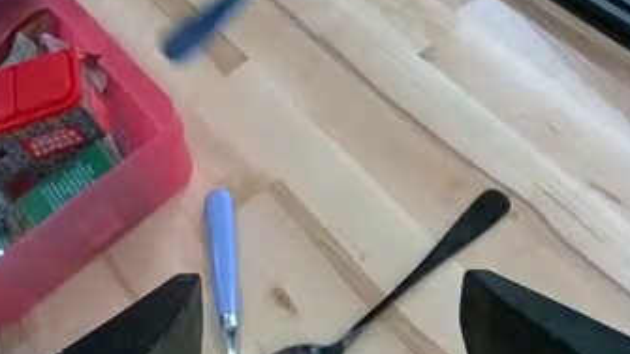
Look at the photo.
**Using the camera on my hand, how far up or down is the black-handled spoon at pixel 333,353 from where I point? Answer in a sentence.**
The gripper's vertical error to the black-handled spoon at pixel 333,353, expressed in its own frame, is 144 millimeters down.

**Depth estimate for the black-handled spoon at pixel 333,353, please. Answer in a sentence.**
The estimated depth of the black-handled spoon at pixel 333,353 from the camera is 345 millimeters.

